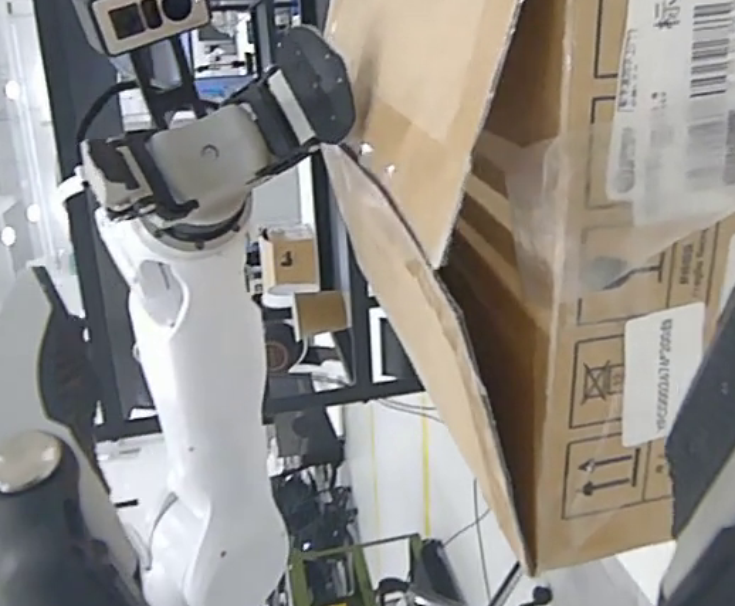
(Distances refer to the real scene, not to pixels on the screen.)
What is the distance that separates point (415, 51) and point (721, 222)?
0.12 metres

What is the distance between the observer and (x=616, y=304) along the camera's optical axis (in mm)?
222

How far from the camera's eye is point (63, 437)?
0.09 metres

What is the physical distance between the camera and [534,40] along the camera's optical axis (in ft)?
0.63

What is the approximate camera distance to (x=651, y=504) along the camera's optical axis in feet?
0.86

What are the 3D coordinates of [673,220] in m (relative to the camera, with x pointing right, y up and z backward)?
(0.097, 0.024, -0.210)

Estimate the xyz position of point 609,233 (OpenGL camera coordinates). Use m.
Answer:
(0.074, 0.019, -0.208)

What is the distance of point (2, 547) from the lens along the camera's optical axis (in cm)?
7.7

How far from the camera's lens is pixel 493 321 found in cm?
26.7

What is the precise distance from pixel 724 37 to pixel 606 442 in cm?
14.2

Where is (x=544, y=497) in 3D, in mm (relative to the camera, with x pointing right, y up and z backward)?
(61, -69, -248)

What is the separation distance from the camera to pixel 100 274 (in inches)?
33.02

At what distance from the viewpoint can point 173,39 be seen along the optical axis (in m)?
0.38

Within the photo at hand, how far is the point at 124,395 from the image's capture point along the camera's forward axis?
0.90 metres
